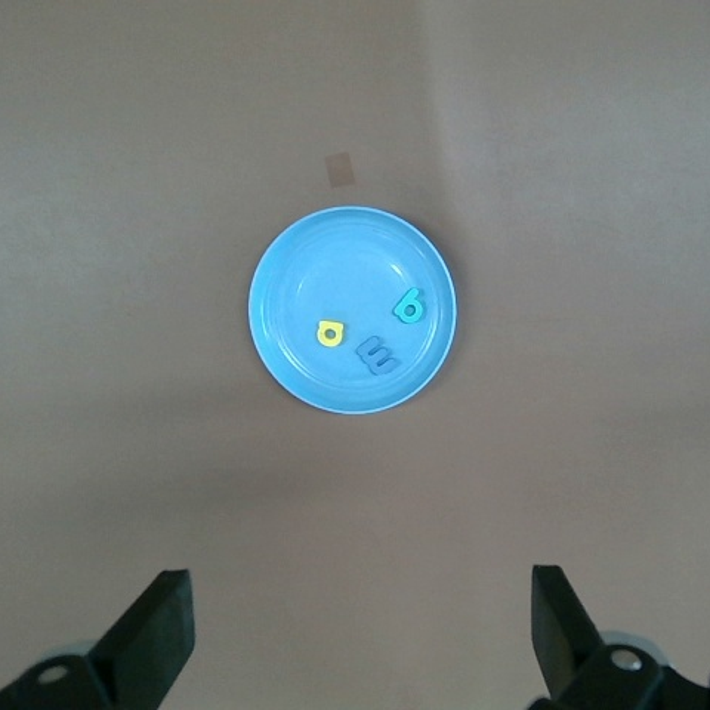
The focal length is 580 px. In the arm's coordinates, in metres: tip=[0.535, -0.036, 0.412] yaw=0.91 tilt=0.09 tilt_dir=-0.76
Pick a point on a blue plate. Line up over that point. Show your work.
Blue plate: at (352, 296)
Spot straight below the gripper: (394, 351)
Gap right in the image ≈ -0.039 m
Gap up in the image ≈ 0.055 m
Image right, in the arm's axes = (cos(yaw), sin(yaw)) = (cos(0.91), sin(0.91)) = (0.614, 0.790)
Image up, in the arm's axes = (-sin(yaw), cos(yaw)) = (-0.790, 0.614)
Move = gap right × image right + gap up × image up = -0.039 × (0.614, 0.790) + 0.055 × (-0.790, 0.614) = (-0.067, 0.003) m
Goal = tip + move = (0.535, -0.036) + (-0.067, 0.003) = (0.468, -0.033) m
Distance to move = √((-0.067)² + 0.003²) = 0.067 m
Lined up before the move (within 0.02 m)? 0.067 ≥ 0.02, so no
